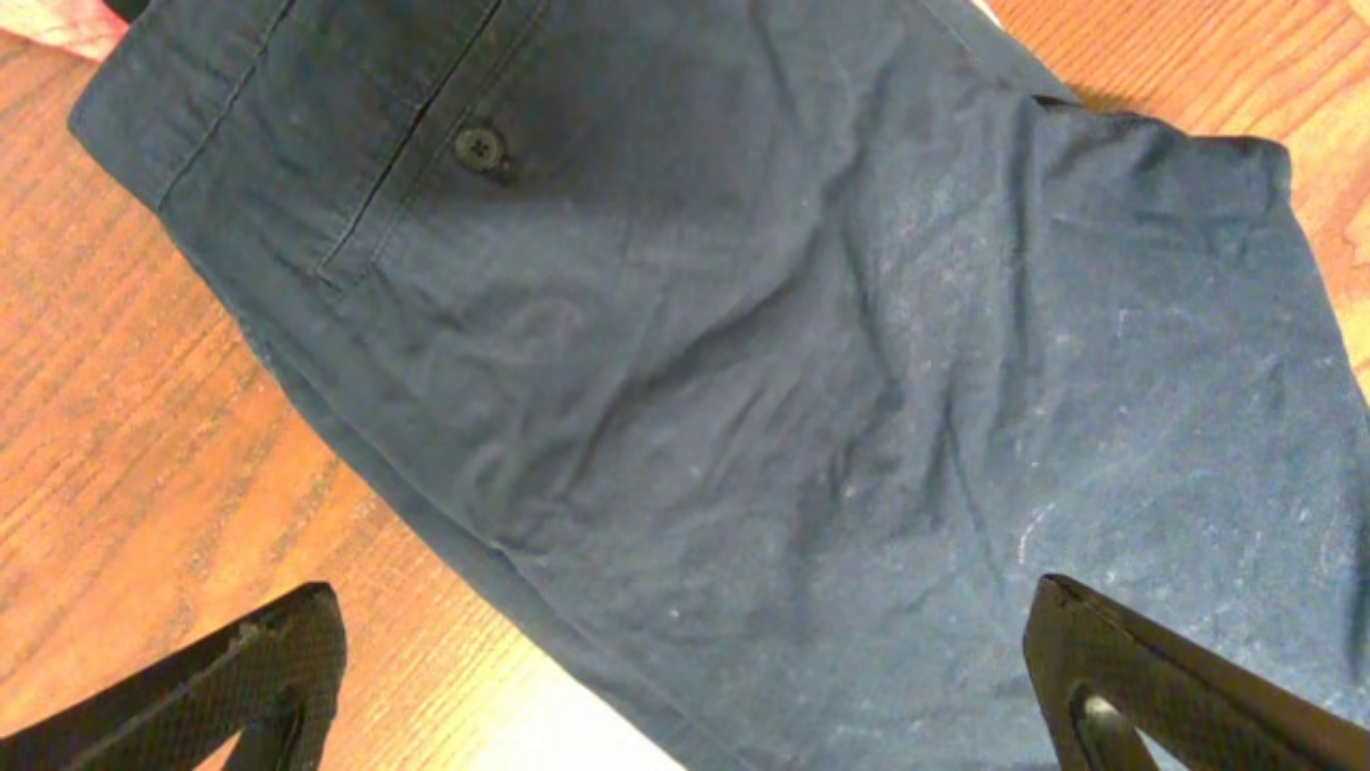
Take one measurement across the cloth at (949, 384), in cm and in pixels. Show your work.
True size ≈ 39.7 cm
Opposite edges: (283, 384), (1353, 384)
Size in pixels = 1353 - 283 = 1070 px
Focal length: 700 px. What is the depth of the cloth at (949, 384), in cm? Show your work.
Distance = focal length × true size / size in pixels = 700 × 39.7 / 1070 = 26.0 cm
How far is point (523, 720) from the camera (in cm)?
26.1
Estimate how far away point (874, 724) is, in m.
0.264
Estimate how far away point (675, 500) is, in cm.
25.0
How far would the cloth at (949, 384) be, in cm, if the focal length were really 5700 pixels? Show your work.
Distance = focal length × true size / size in pixels = 5700 × 39.7 / 1070 = 211.5 cm
